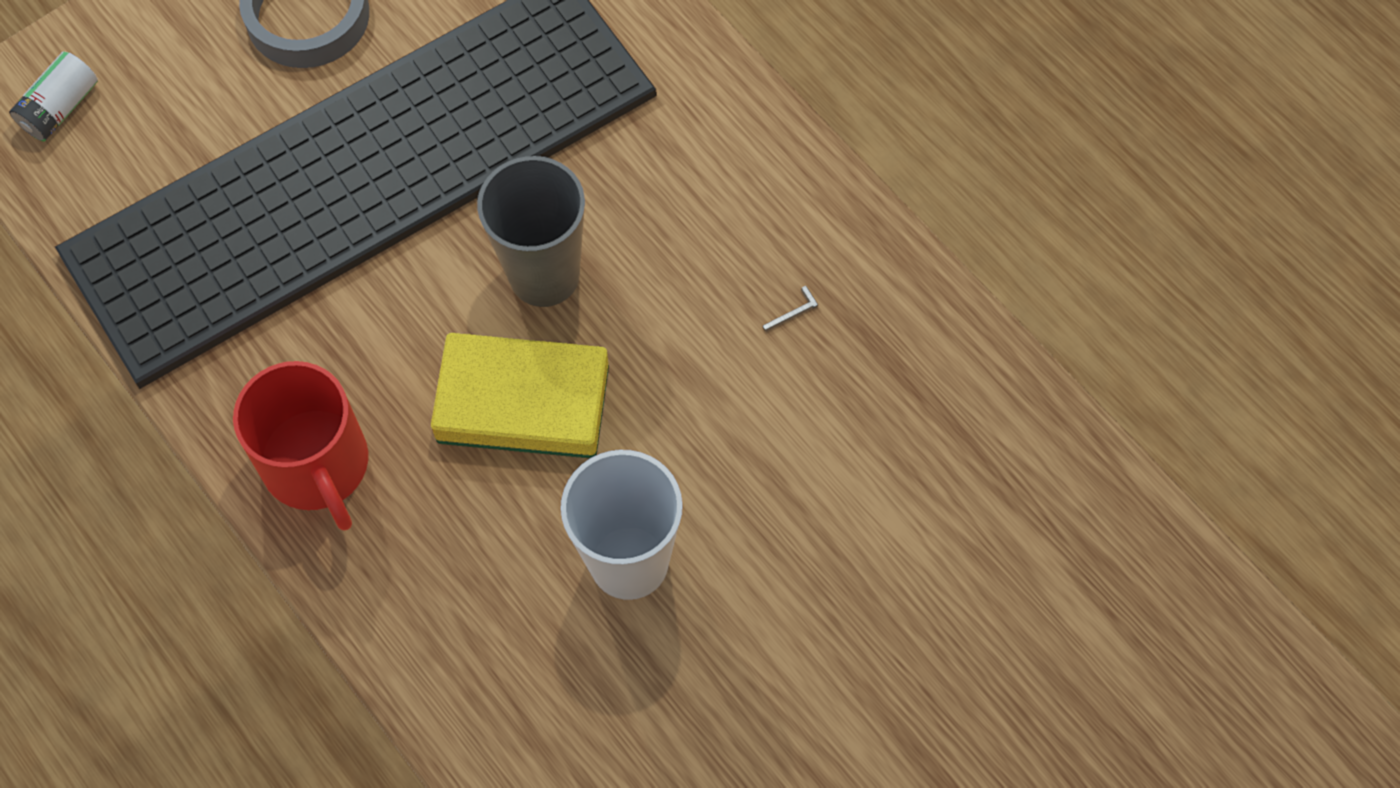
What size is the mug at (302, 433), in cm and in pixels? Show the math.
Actual size ≈ 11.2 cm
Edge pixels: (264, 369), (346, 509)
Size in the image = sqrt((346 - 264)^2 + (509 - 369)^2) = 162 px
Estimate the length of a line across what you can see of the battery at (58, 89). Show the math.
Actual size ≈ 6.7 cm
Edge pixels: (23, 129), (83, 62)
Size in the image = sqrt((83 - 23)^2 + (129 - 62)^2) = 90 px
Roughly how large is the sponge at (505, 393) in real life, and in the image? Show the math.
Actual size ≈ 11.5 cm
Edge pixels: (437, 387), (603, 403)
Size in the image = sqrt((603 - 437)^2 + (403 - 387)^2) = 167 px
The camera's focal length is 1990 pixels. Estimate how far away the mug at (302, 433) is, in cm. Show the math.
Distance from the camera = focal length * actual size / size in the image = 1990 * 11.2 / 162 = 137.6 cm
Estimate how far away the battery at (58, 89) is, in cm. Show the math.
Distance from the camera = focal length * actual size / size in the image = 1990 * 6.7 / 90 = 148.1 cm
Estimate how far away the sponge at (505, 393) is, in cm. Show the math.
Distance from the camera = focal length * actual size / size in the image = 1990 * 11.5 / 167 = 137.0 cm
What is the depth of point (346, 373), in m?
1.404
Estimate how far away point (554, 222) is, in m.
1.410
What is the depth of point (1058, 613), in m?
1.328
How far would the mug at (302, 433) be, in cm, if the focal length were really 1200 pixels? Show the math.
Distance from the camera = focal length * actual size / size in the image = 1200 * 11.2 / 162 = 83.0 cm
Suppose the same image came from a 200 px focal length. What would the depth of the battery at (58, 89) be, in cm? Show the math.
Distance from the camera = focal length * actual size / size in the image = 200 * 6.7 / 90 = 14.9 cm
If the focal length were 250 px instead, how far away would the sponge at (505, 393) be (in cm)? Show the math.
Distance from the camera = focal length * actual size / size in the image = 250 * 11.5 / 167 = 17.2 cm
